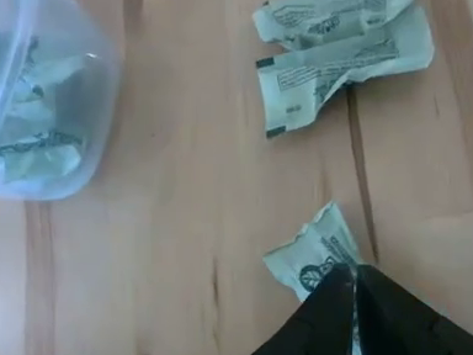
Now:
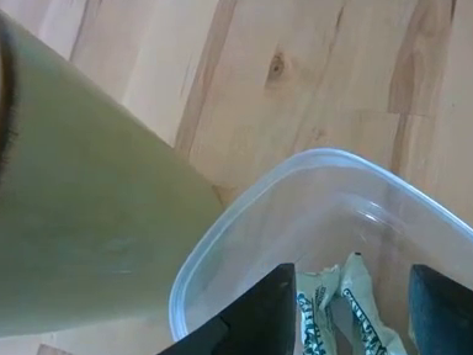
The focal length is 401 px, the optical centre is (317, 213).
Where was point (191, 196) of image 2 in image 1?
out of view
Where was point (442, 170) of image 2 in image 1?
out of view
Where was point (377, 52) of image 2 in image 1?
hidden
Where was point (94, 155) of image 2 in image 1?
out of view
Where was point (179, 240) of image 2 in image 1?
out of view
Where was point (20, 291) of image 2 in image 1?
out of view
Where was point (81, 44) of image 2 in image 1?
out of view
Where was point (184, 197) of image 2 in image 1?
out of view
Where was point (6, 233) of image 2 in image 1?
out of view
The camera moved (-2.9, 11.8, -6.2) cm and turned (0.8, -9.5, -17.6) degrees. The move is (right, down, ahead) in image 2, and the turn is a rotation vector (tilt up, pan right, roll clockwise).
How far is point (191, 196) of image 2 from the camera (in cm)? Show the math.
In image 1: out of view, so can't triangulate
Depth by eye ≈ 16.0 cm
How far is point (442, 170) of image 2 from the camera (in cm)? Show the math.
In image 1: out of view, so can't triangulate
Depth by eye ≈ 17.0 cm
